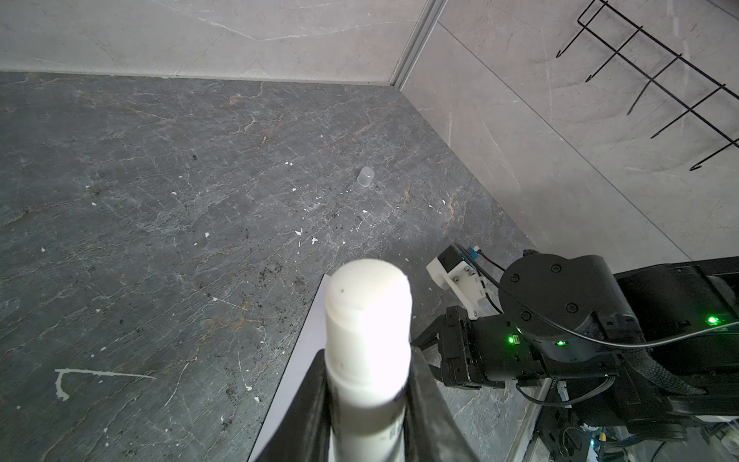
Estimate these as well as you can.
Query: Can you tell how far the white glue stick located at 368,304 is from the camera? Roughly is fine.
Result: Maybe 6 cm.
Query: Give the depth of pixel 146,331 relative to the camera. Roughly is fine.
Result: 25 cm.
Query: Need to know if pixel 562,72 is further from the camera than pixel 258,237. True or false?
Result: true
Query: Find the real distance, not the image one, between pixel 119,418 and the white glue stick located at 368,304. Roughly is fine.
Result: ~28 cm
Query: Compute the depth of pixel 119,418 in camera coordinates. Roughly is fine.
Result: It's about 21 cm away.
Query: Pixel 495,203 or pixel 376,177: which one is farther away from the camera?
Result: I think pixel 495,203.
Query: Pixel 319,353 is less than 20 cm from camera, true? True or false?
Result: true
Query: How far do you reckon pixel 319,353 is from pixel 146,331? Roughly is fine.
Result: Looks like 25 cm.
